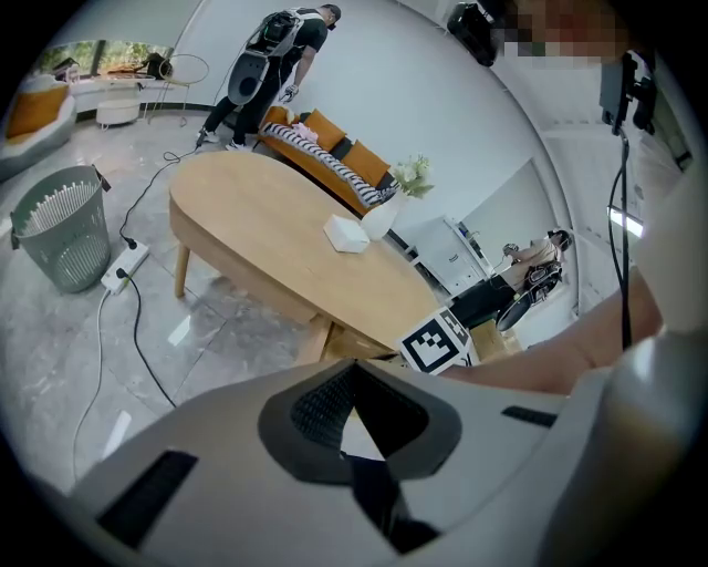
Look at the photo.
Quick sanity check: the surface at (257,263) more than 58 cm out from the camera? Format: JSON
=> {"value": false}
For the surface at (438,179) and the surface at (322,157), which is farther from the camera? Format: JSON
=> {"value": "surface at (438,179)"}
which one is more distant the surface at (388,144) or the surface at (416,160)
Format: JSON
=> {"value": "surface at (388,144)"}
Depth of the surface at (384,319) from the viewer in centimeters? Format: JSON
=> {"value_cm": 38.4}
Give me the depth of the surface at (293,346). (in centimeters) Format: JSON
=> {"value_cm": 64.9}
